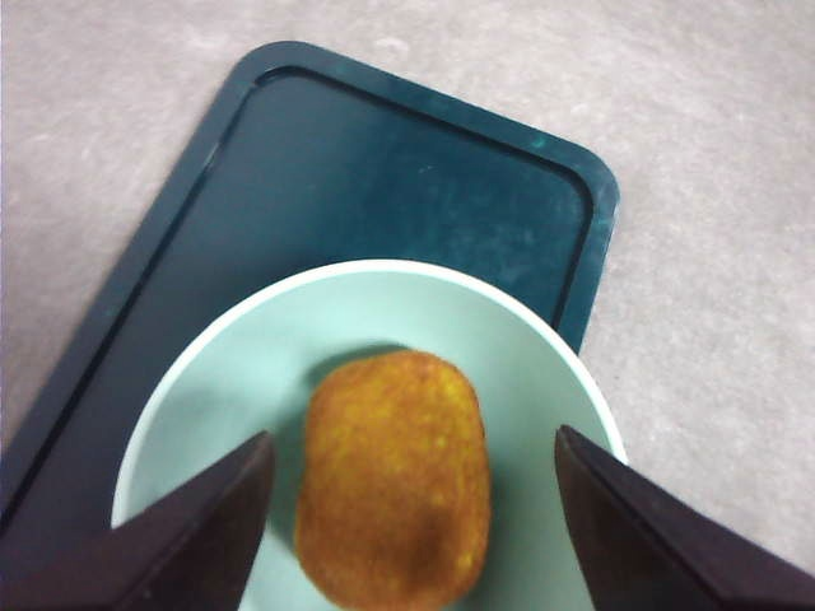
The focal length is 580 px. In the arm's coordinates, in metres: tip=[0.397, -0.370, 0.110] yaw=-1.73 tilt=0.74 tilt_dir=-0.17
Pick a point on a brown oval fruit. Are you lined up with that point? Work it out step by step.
Brown oval fruit: at (391, 528)
Spot straight below the gripper: (420, 463)
Error right in the picture ≈ -0.008 m
Error up in the picture ≈ -0.015 m
Picture right, in the arm's axes = (cos(yaw), sin(yaw)) = (cos(-1.73), sin(-1.73)) = (-0.159, -0.987)
Picture up, in the arm's axes = (-sin(yaw), cos(yaw)) = (0.987, -0.159)
Move = error right · picture right + error up · picture up = -0.008 · (-0.159, -0.987) + (-0.015) · (0.987, -0.159) = (-0.014, 0.010) m
Goal = tip + move = (0.397, -0.370) + (-0.014, 0.010) = (0.383, -0.360) m
Distance to move = √((-0.014)² + 0.010²) = 0.017 m
Lined up (within 0.02 m)? 0.017 < 0.02, so yes
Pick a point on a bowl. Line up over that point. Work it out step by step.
Bowl: at (247, 376)
Spot straight below the gripper: (420, 463)
Error right in the picture ≈ -0.049 m
Error up in the picture ≈ 0.026 m
Picture right, in the arm's axes = (cos(yaw), sin(yaw)) = (cos(-1.73), sin(-1.73)) = (-0.159, -0.987)
Picture up, in the arm's axes = (-sin(yaw), cos(yaw)) = (0.987, -0.159)
Move = error right · picture right + error up · picture up = -0.049 · (-0.159, -0.987) + 0.026 · (0.987, -0.159) = (0.033, 0.044) m
Goal = tip + move = (0.397, -0.370) + (0.033, 0.044) = (0.430, -0.326) m
Distance to move = √(0.033² + 0.044²) = 0.055 m
Lined up before moving (within 0.02 m)? 0.055 ≥ 0.02, so no
